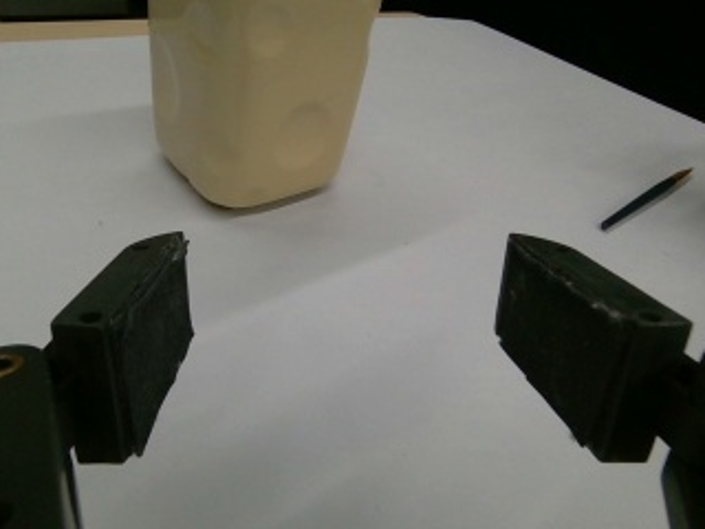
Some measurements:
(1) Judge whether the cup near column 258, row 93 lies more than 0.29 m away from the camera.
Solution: no
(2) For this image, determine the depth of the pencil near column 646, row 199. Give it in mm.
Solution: 342 mm
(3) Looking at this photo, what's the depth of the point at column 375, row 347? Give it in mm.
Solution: 196 mm
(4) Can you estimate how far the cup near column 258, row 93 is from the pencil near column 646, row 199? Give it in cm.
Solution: 28.3 cm
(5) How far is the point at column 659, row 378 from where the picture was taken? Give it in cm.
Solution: 7.7 cm
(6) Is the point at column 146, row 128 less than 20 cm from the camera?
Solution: no
